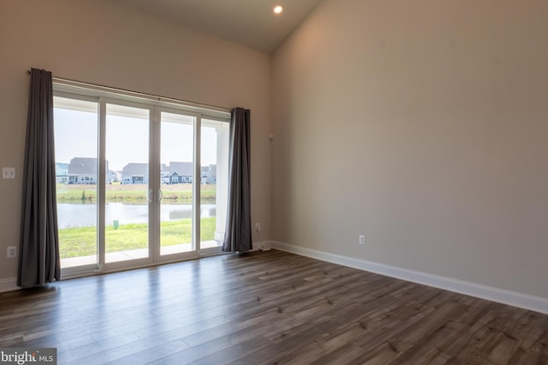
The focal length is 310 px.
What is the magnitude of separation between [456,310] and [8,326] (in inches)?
160

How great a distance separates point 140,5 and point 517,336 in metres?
5.67

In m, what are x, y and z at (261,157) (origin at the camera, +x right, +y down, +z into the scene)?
(-0.24, -0.47, 5.83)

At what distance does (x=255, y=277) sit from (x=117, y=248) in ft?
6.66

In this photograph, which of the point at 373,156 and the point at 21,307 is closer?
the point at 21,307

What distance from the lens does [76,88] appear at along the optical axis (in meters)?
3.95

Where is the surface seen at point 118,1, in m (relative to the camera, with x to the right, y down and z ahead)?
(-2.11, -2.46, 4.17)

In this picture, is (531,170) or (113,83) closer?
(531,170)

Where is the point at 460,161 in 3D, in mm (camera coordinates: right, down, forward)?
(2153, -246, 3536)

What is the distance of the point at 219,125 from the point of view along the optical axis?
5447 mm

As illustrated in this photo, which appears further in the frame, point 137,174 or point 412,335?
point 137,174

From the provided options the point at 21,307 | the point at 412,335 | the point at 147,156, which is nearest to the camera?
the point at 412,335

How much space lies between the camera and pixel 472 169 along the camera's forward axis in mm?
3445

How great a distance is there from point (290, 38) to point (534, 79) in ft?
12.3

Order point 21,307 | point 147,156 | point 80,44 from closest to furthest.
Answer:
1. point 21,307
2. point 80,44
3. point 147,156

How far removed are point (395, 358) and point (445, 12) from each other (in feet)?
12.3

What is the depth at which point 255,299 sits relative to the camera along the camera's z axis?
3278 millimetres

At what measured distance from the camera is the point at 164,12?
177 inches

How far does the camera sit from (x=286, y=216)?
567cm

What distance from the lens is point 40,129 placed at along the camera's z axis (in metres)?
3.57

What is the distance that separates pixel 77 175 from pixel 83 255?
3.50 feet

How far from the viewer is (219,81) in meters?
5.23

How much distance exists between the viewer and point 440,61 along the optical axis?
3.68 metres
